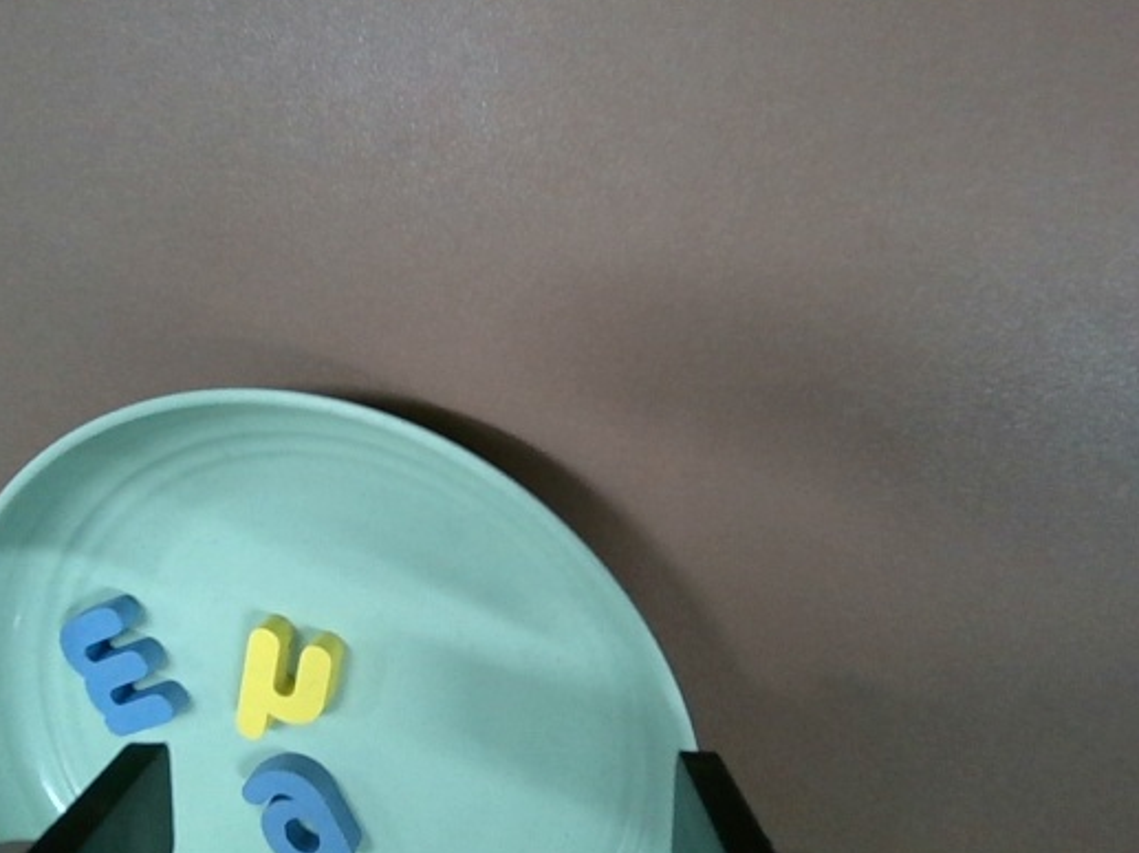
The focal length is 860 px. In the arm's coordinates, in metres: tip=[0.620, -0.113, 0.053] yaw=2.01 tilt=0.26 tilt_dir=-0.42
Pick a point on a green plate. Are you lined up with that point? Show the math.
Green plate: at (496, 530)
Going straight down, the gripper lands at: (479, 665)
Gap right in the picture ≈ 0.005 m
Gap up in the picture ≈ 0.037 m
Picture right, in the arm's axes = (cos(yaw), sin(yaw)) = (cos(2.01), sin(2.01)) = (-0.425, 0.905)
Picture up, in the arm's axes = (-sin(yaw), cos(yaw)) = (-0.905, -0.425)
Move = gap right × picture right + gap up × picture up = 0.005 × (-0.425, 0.905) + 0.037 × (-0.905, -0.425) = (-0.036, -0.011) m
New position = tip + move = (0.620, -0.113) + (-0.036, -0.011) = (0.584, -0.124) m
Distance to move = √((-0.036)² + (-0.011)²) = 0.038 m
Lined up (within 0.02 m)? 0.038 ≥ 0.02, so no
